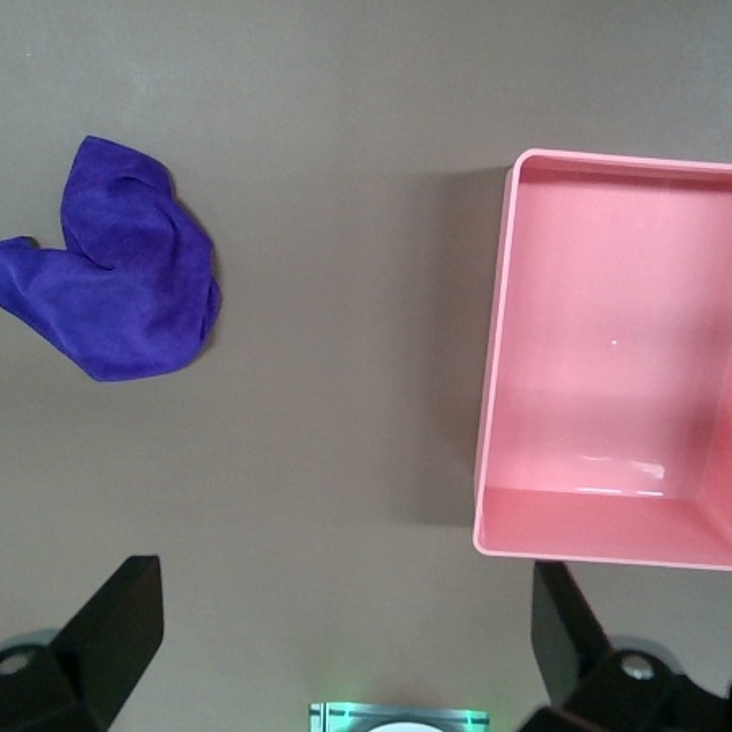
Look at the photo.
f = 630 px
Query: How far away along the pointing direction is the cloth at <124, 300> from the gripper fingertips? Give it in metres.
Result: 0.379m
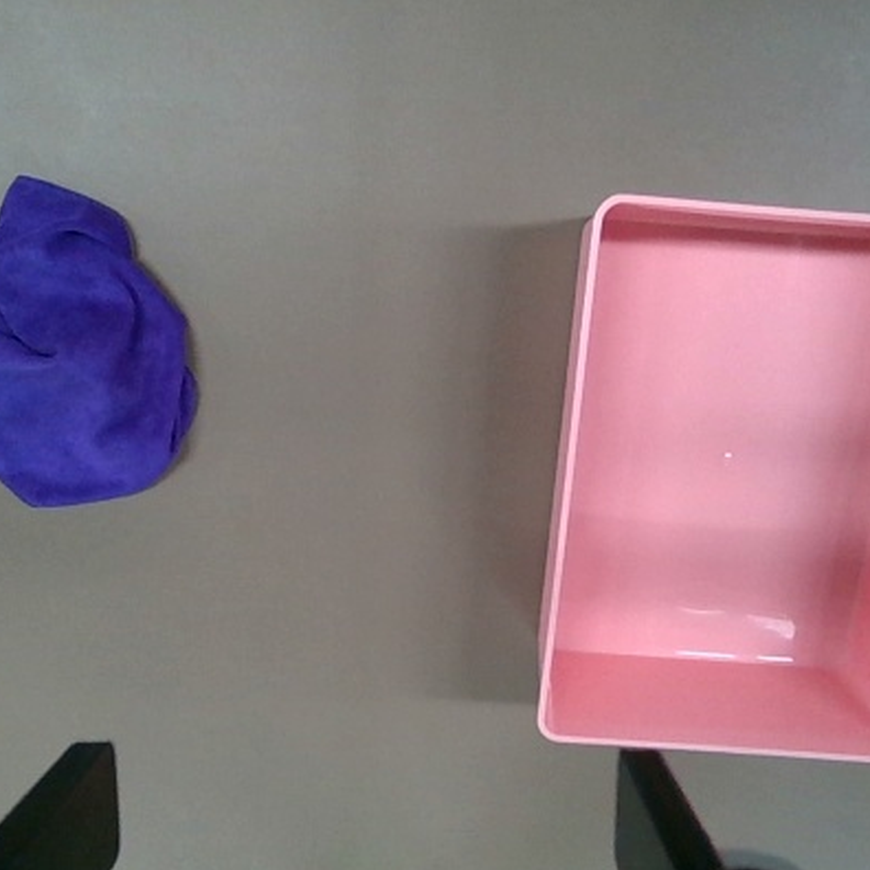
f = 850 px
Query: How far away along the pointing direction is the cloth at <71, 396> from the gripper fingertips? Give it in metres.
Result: 0.378m
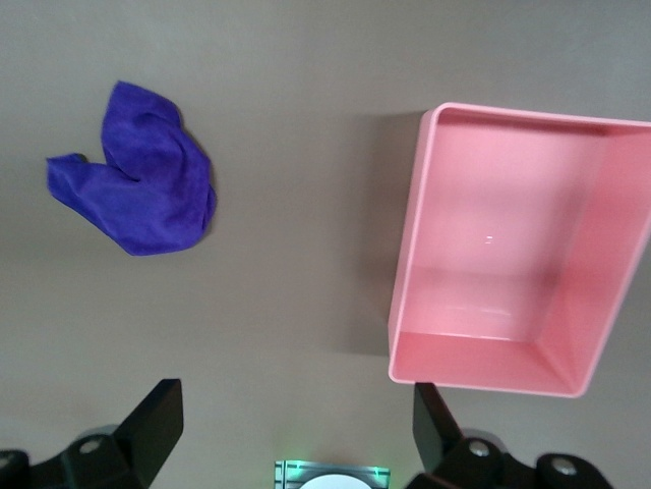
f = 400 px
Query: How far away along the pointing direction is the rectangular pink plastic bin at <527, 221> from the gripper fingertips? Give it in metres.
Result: 0.344m
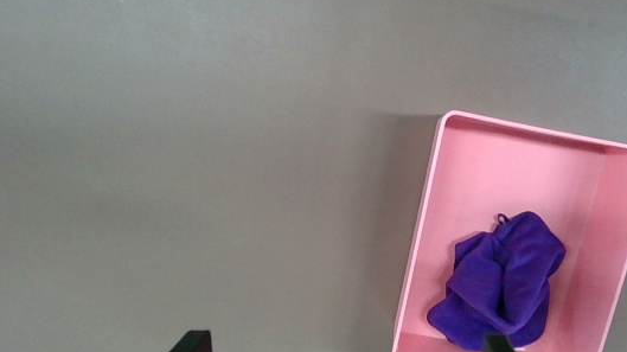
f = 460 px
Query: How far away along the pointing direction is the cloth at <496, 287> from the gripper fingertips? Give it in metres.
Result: 0.392m
